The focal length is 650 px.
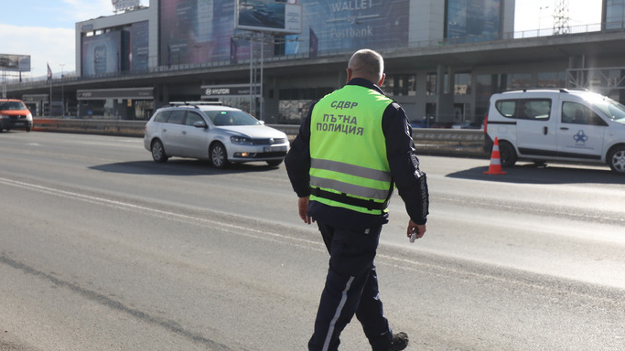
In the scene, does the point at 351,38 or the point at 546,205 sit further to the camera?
the point at 351,38

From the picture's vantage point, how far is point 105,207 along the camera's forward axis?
32.0ft

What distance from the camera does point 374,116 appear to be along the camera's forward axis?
338 cm

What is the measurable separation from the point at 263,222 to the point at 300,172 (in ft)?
15.9

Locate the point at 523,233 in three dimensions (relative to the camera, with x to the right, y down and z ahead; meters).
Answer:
(2.53, 0.69, 7.84)

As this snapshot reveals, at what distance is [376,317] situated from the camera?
12.3 ft

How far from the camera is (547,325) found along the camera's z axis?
4.46 meters

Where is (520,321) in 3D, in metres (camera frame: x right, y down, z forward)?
(1.44, 1.01, 4.56)

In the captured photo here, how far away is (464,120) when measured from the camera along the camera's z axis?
196 feet

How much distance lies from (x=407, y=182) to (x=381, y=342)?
3.43ft

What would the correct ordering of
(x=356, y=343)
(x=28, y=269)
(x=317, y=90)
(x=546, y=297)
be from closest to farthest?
(x=356, y=343), (x=546, y=297), (x=28, y=269), (x=317, y=90)

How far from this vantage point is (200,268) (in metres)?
6.11

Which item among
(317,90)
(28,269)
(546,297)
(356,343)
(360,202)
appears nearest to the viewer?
(360,202)

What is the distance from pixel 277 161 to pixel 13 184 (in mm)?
6299

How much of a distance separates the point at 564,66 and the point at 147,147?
140ft

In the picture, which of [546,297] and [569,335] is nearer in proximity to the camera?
[569,335]

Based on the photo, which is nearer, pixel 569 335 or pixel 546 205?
pixel 569 335

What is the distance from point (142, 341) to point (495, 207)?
22.6 feet

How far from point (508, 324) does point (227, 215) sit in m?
5.26

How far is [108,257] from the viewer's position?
21.4 feet

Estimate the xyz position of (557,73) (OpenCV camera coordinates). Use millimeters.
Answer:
(19745, -8220, 52624)

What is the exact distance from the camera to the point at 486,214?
30.5 feet

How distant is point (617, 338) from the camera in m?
4.20
